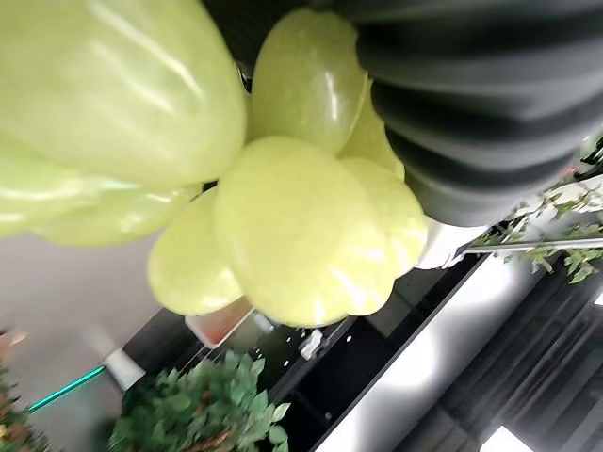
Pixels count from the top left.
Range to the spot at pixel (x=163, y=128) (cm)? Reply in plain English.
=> The camera sees the spot at pixel (x=163, y=128) at a depth of 4.8 centimeters.
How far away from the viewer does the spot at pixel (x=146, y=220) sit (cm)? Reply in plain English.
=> The spot at pixel (x=146, y=220) is at a depth of 6.6 centimeters.
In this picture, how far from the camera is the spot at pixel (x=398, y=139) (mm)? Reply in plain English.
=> The spot at pixel (x=398, y=139) appears at a camera distance of 83 millimeters.
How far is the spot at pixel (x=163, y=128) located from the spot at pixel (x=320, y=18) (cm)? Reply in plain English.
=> Straight-line distance, the spot at pixel (x=163, y=128) to the spot at pixel (x=320, y=18): 4.1 centimeters.
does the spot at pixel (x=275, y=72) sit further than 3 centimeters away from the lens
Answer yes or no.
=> Yes.
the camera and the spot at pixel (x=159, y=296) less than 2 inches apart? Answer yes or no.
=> No.
